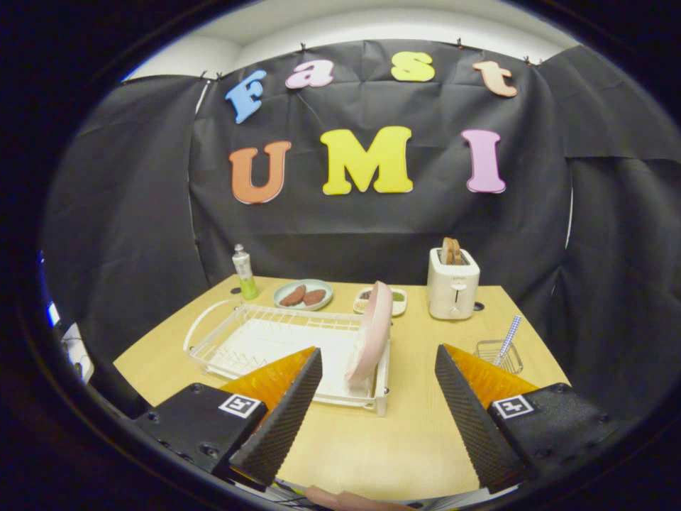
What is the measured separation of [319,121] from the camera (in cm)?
77.6

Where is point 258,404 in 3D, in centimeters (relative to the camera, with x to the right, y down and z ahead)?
(-3.7, 6.7, 6.8)

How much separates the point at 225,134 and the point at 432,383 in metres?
1.348

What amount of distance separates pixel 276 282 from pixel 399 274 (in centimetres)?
50.8

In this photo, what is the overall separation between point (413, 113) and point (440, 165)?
27.1 cm

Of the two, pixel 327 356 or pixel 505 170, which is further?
pixel 505 170

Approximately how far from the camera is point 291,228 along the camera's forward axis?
0.938 meters

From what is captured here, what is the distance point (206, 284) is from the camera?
1159 millimetres

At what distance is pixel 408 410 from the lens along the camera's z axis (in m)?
0.283

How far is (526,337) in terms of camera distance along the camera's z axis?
0.366 m

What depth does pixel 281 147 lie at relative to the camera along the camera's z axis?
2.762ft

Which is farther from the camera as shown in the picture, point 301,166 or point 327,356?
point 301,166

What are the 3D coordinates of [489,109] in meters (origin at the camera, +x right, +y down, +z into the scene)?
(0.553, -0.697, 0.578)

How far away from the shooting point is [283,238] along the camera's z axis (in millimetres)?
961

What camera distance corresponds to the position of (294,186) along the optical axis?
88.3cm

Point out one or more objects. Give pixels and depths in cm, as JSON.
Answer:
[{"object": "plate", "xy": [370, 333], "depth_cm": 28.0}, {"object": "toaster", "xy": [453, 284], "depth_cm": 50.9}, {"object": "rack", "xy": [291, 341], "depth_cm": 50.3}]

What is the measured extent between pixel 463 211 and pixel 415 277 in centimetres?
34.9

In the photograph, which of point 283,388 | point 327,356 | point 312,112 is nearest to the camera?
point 283,388
